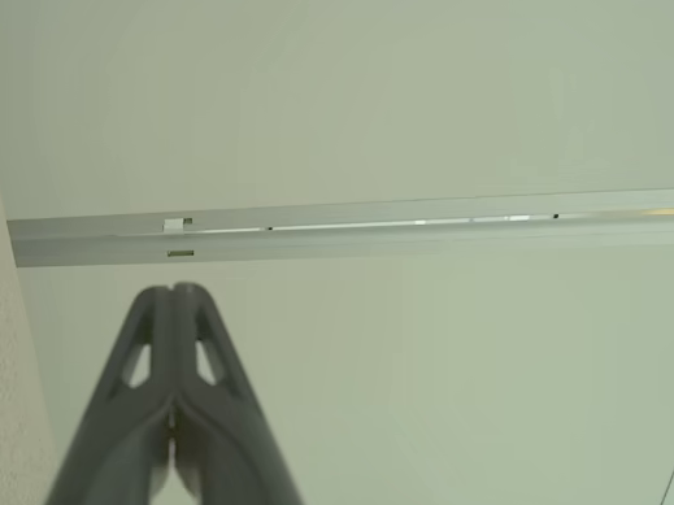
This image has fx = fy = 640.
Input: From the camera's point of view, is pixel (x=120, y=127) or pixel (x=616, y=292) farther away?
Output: Pixel (x=616, y=292).
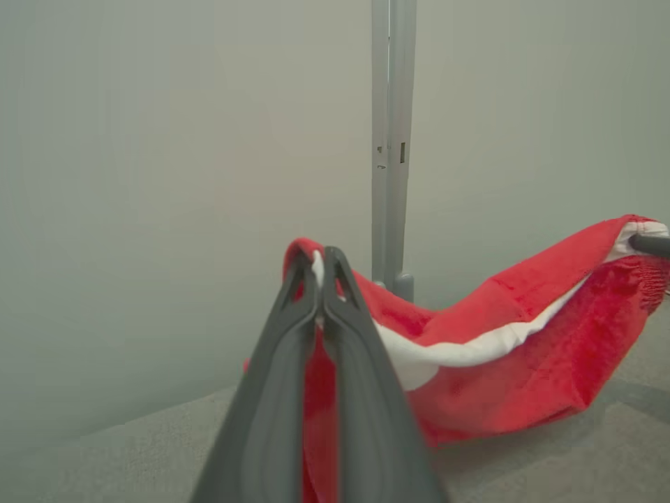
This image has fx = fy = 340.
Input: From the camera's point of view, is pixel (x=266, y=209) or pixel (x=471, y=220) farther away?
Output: Pixel (x=471, y=220).
